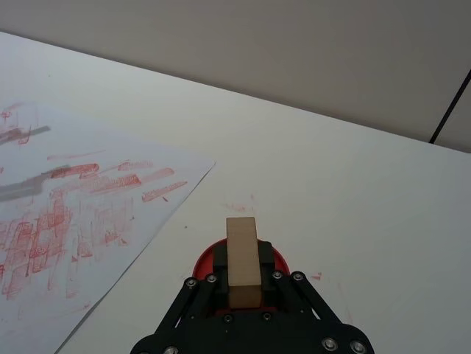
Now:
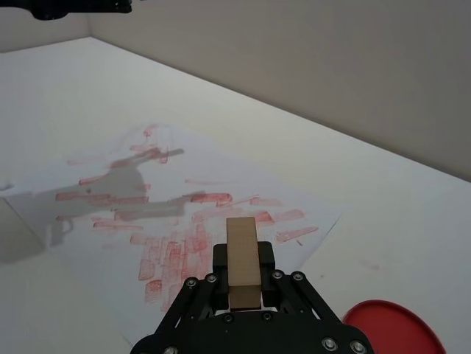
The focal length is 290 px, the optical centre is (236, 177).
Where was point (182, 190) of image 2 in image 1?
[42, 168]
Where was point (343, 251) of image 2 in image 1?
[210, 199]
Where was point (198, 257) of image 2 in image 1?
[52, 233]
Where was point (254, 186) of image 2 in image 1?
[124, 152]
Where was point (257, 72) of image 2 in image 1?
[132, 36]
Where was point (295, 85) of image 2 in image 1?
[171, 45]
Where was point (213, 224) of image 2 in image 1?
[73, 197]
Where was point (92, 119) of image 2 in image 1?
out of view
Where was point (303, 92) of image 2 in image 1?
[180, 51]
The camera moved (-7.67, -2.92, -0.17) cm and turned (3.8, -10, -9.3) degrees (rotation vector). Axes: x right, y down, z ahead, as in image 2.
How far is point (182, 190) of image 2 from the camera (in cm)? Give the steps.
In image 1: (42, 168)
Lens distortion: small
With the camera's turn undone = (42, 168) rotated by (-3.8, 10, 9.3) degrees = (111, 163)
Parallax in x = 111 - 182 = -71 px
Pixels from centre = 111 - 236 = -125 px
Depth = (focal length * move right - pixels from centre * move ahead) / parallax = (290 * (-7.67) - (-125) * (-0.17)) / (-71) = (-2224.3 - 21.25) / (-71) = -2245.55 / (-71) = 31.6 cm
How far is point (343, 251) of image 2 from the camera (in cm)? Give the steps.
In image 1: (210, 199)
Lens distortion: small
With the camera's turn undone = (210, 199) rotated by (-3.8, 10, 9.3) degrees = (256, 218)
Parallax in x = 256 - 343 = -87 px
Pixels from centre = 256 - 236 = 20 px
Depth = (focal length * move right - pixels from centre * move ahead) / parallax = (290 * (-7.67) - 20 * (-0.17)) / (-87) = (-2224.3 - (-3.4)) / (-87) = -2220.9 / (-87) = 25.5 cm
